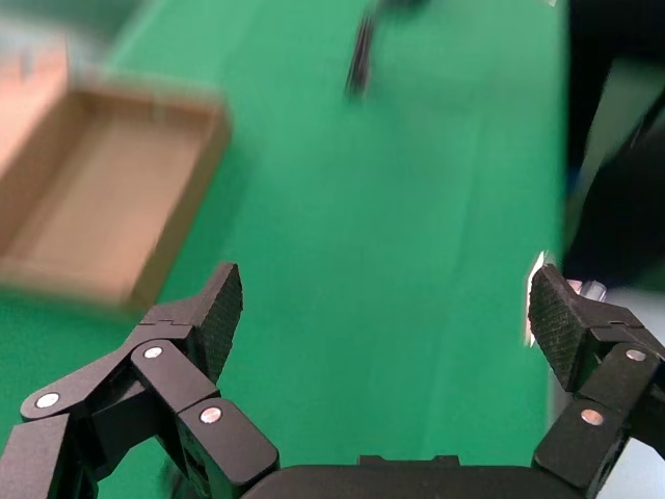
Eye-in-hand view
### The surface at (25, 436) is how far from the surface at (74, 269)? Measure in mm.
around 422 millimetres

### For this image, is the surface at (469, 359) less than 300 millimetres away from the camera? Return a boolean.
false

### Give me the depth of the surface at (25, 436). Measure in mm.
around 84 millimetres

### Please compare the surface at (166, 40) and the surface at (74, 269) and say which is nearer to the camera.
the surface at (74, 269)

